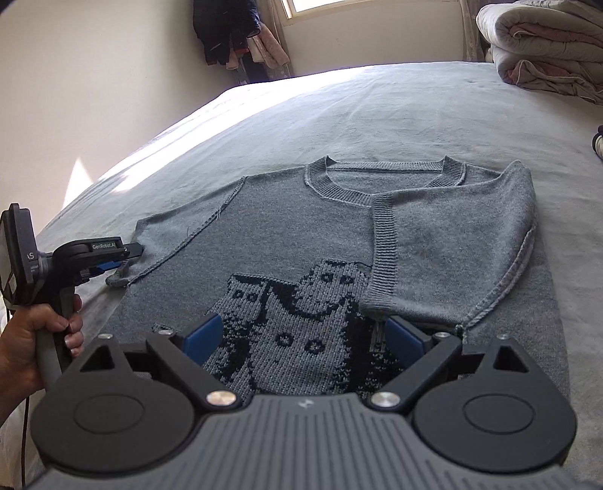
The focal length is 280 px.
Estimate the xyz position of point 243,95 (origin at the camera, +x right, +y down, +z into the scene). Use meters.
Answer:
(-0.276, -0.711, 1.132)

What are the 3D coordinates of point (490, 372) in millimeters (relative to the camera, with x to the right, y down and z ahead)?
(50, 32, 57)

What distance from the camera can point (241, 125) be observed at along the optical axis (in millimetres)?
691

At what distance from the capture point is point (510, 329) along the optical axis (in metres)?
0.128

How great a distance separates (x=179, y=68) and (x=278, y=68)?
33.57 inches

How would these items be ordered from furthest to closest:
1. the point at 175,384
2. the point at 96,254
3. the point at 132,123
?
the point at 132,123 > the point at 96,254 > the point at 175,384

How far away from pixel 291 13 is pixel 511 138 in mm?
2427

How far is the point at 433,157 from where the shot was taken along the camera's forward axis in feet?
1.010

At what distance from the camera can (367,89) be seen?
26.11 inches

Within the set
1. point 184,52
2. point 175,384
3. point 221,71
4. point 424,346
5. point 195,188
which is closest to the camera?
point 175,384

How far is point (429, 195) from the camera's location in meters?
0.245

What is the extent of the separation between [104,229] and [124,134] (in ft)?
4.717

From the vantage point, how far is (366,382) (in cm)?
14.0

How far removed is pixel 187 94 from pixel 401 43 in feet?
5.638

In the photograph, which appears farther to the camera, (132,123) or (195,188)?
(132,123)

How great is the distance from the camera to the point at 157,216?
388 mm

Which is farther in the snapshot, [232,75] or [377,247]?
[232,75]

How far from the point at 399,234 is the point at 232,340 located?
15.3cm

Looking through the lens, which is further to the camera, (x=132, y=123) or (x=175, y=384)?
(x=132, y=123)

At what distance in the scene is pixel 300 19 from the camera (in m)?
1.771

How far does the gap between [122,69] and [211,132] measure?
1.373 metres

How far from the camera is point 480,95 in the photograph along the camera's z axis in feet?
1.533

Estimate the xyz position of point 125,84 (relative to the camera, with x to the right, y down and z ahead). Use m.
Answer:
(-1.180, -1.101, 1.335)
